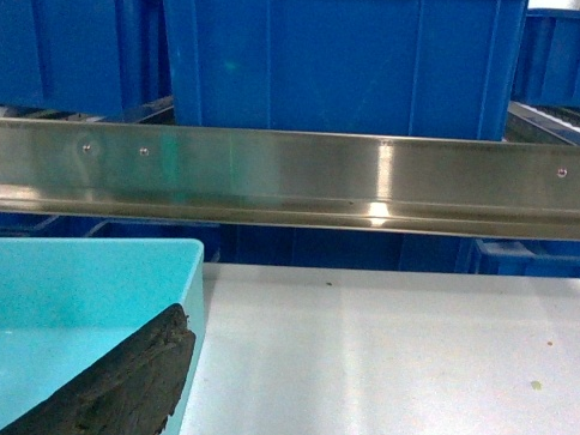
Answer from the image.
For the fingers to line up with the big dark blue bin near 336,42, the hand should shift 1 in left.
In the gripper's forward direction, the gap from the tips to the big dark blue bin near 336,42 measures 15 in.
